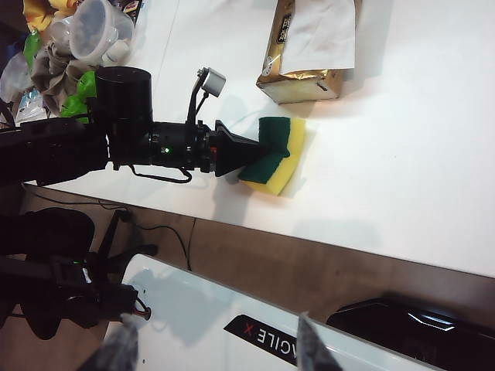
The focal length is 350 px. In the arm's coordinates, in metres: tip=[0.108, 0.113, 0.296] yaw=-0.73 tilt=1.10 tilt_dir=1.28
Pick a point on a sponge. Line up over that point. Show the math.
Sponge: pixel (267, 175)
Going straight down, the gripper lands at: (461, 330)
Gap right in the picture ≈ -0.180 m
Gap up in the picture ≈ 0.177 m
Picture right, in the arm's axes = (cos(yaw), sin(yaw)) = (cos(-0.73), sin(-0.73)) = (0.745, -0.667)
Picture up, in the arm's axes = (-sin(yaw), cos(yaw)) = (0.667, 0.745)
Move = gap right × picture right + gap up × picture up = -0.180 × (0.745, -0.667) + 0.177 × (0.667, 0.745) = (-0.016, 0.252) m
New position = tip + move = (0.108, 0.113) + (-0.016, 0.252) = (0.092, 0.365) m
Distance to move = √((-0.016)² + 0.252²) = 0.253 m
Lined up to begin with (within 0.02 m)? 0.253 ≥ 0.02, so no
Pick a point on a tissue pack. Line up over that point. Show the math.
Tissue pack: pixel (303, 85)
Going straight down, the gripper lands at: (461, 330)
Gap right in the picture ≈ -0.108 m
Gap up in the picture ≈ 0.267 m
Picture right, in the arm's axes = (cos(yaw), sin(yaw)) = (cos(-0.73), sin(-0.73)) = (0.745, -0.667)
Picture up, in the arm's axes = (-sin(yaw), cos(yaw)) = (0.667, 0.745)
Move = gap right × picture right + gap up × picture up = -0.108 × (0.745, -0.667) + 0.267 × (0.667, 0.745) = (0.098, 0.271) m
New position = tip + move = (0.108, 0.113) + (0.098, 0.271) = (0.206, 0.384) m
Distance to move = √(0.098² + 0.271²) = 0.288 m
Lined up to begin with (within 0.02 m)? 0.288 ≥ 0.02, so no
